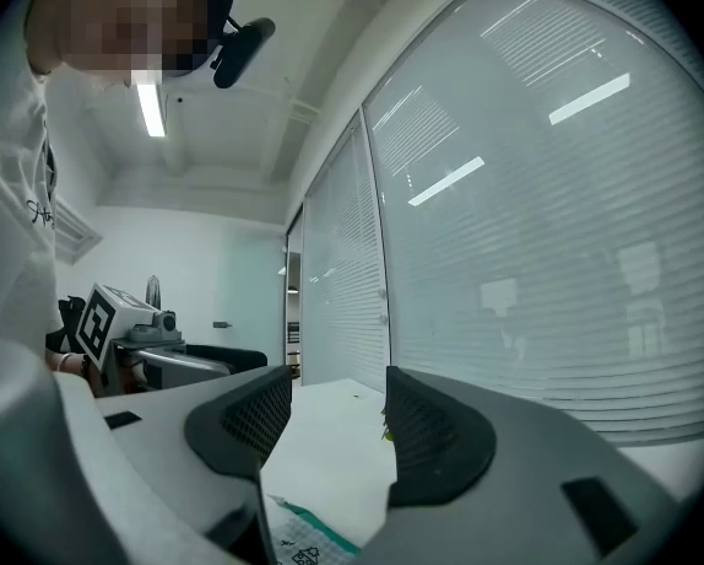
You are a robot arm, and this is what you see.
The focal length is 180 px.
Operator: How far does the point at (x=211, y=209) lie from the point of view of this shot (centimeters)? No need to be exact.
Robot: 205 centimeters
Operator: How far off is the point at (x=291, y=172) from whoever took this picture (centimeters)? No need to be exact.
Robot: 265 centimeters
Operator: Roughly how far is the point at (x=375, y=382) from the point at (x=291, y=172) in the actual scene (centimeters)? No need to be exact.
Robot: 313 centimeters
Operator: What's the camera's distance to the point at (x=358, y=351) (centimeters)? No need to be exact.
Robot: 81 centimeters
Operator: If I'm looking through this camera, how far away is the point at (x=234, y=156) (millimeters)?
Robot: 2114 millimeters
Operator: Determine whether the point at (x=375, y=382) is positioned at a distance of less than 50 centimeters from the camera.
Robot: No
